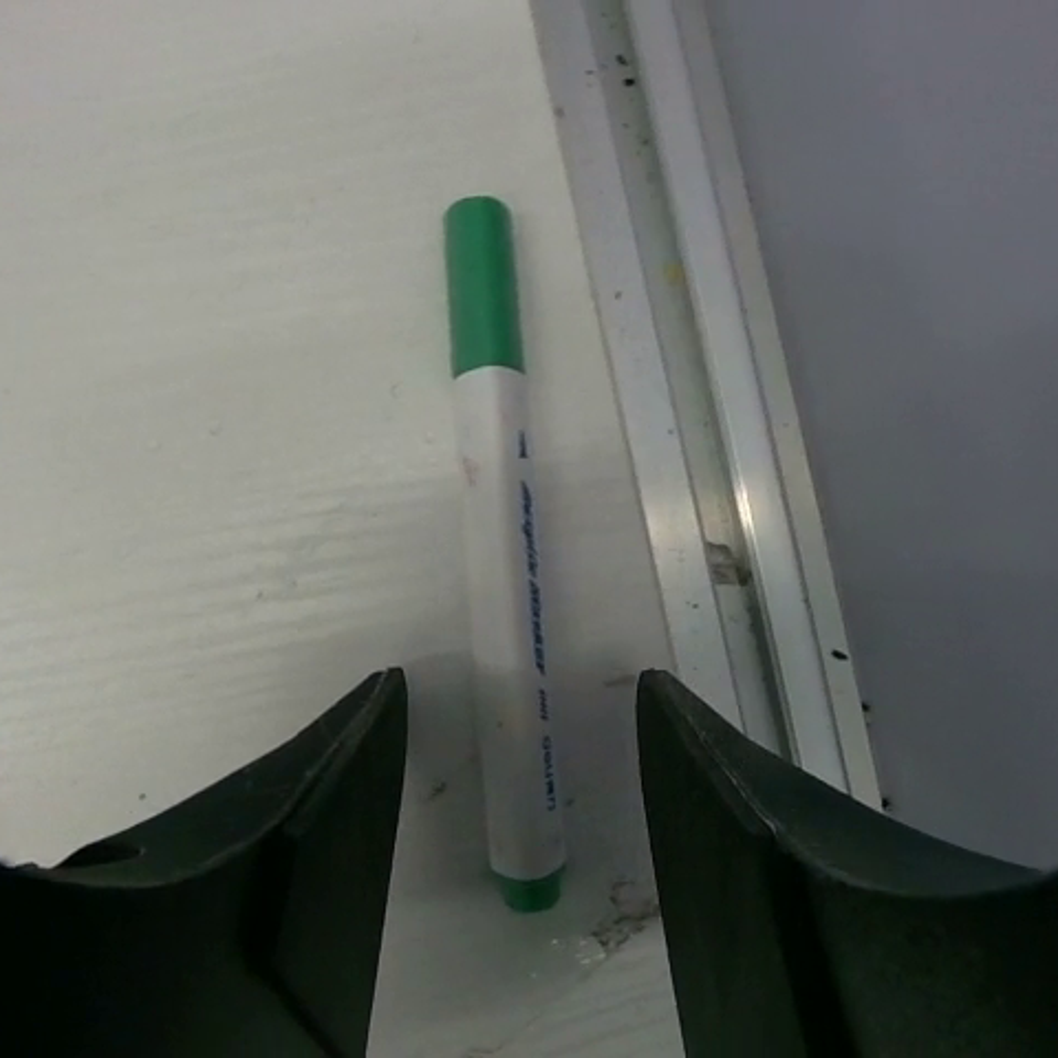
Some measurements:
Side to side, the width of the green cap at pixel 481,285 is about 1.2 cm.
